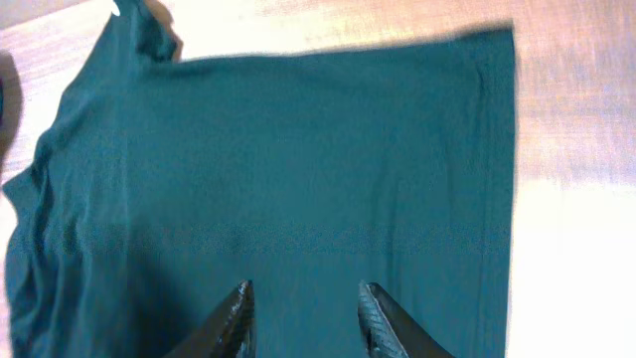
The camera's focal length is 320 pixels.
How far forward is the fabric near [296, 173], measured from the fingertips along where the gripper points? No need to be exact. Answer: about 21 cm
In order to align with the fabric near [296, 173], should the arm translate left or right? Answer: left
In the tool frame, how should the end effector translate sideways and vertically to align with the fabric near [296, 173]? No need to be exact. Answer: 2 cm to the left / 5 cm down
